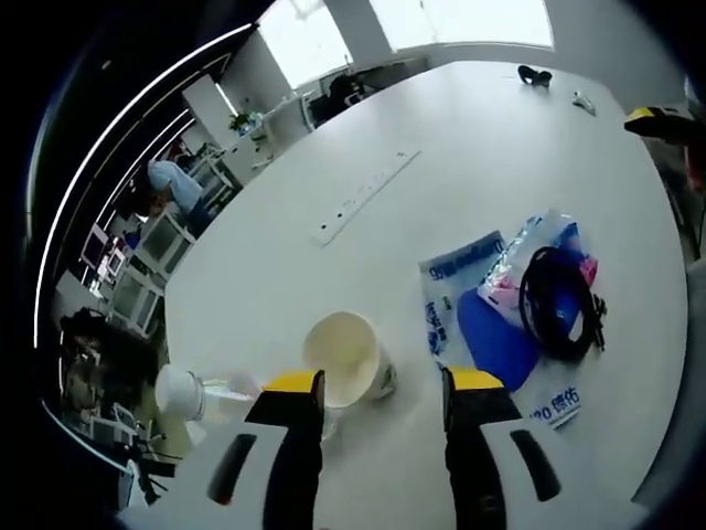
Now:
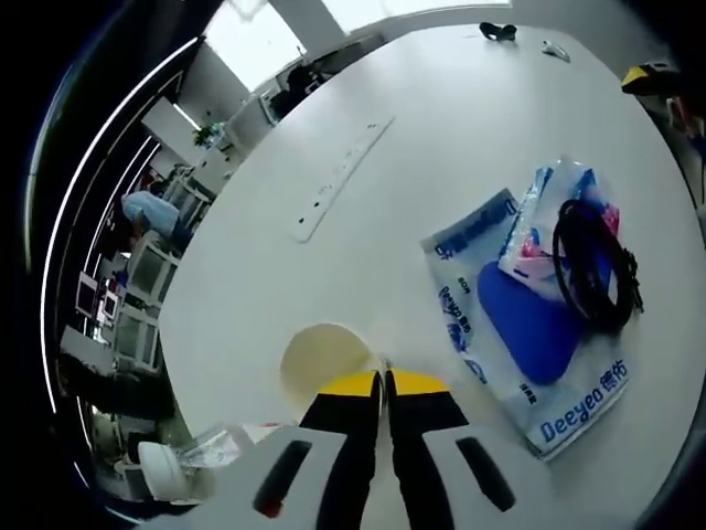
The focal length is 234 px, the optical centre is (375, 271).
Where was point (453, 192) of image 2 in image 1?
[456, 227]
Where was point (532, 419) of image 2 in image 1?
hidden
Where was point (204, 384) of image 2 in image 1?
[203, 352]
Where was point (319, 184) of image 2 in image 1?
[344, 198]
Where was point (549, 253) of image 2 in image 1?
[518, 287]
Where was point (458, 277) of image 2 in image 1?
[443, 296]
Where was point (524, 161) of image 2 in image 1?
[523, 208]
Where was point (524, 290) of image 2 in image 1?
[494, 315]
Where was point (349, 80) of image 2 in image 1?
[387, 101]
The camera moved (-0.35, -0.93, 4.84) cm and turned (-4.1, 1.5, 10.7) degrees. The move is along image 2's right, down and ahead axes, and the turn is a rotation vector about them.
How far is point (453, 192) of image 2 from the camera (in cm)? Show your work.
Match in image 1: (456, 227)
Lens distortion: too large to triangulate
Depth ~ 24.2 cm
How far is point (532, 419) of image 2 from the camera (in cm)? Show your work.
Match in image 1: hidden, so can't triangulate
Depth ~ 11.5 cm
